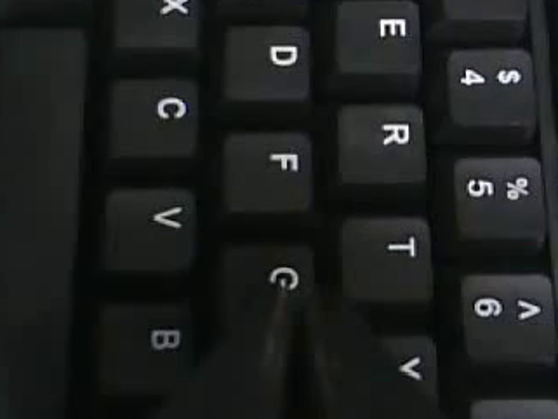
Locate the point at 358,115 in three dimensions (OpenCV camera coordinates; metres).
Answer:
(0.013, -0.016, 0.142)

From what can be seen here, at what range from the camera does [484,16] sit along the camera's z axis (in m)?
0.145

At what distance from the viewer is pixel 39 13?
14.8cm

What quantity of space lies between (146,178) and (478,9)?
0.063 m

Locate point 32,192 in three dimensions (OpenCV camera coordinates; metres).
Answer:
(-0.040, -0.003, 0.141)

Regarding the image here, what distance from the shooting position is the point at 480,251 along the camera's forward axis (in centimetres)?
13.9

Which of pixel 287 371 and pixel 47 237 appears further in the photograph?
pixel 47 237

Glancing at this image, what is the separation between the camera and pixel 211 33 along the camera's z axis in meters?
0.146

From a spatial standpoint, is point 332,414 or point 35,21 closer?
point 332,414

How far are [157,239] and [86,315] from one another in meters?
0.016

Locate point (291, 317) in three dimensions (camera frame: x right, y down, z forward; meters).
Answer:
(0.001, 0.013, 0.104)

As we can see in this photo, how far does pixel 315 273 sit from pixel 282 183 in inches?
0.61

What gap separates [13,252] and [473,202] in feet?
0.245

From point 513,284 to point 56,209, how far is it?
0.244 feet

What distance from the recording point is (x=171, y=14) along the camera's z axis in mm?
146

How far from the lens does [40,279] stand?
13.8 cm

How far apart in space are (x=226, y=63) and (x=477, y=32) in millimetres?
43

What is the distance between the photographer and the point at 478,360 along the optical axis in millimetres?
134

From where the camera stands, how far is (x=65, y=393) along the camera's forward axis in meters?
0.135

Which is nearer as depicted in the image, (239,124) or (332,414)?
(332,414)

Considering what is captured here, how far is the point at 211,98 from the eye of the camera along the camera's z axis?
14.4 centimetres
